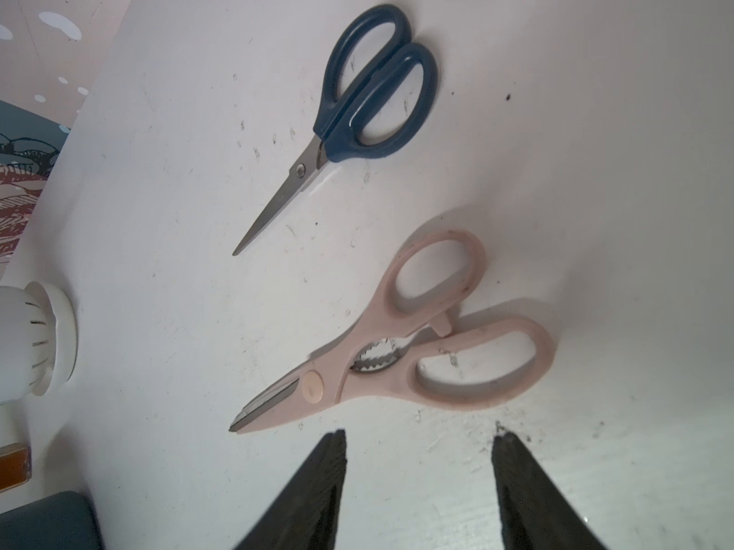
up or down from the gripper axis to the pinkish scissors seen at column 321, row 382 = down
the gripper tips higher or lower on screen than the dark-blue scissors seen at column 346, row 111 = lower
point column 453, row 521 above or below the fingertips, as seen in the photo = below
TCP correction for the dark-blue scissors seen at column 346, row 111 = left by 36 millimetres; up by 87 millimetres
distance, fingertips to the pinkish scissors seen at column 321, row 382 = 98 millimetres
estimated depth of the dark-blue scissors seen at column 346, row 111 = 159 millimetres
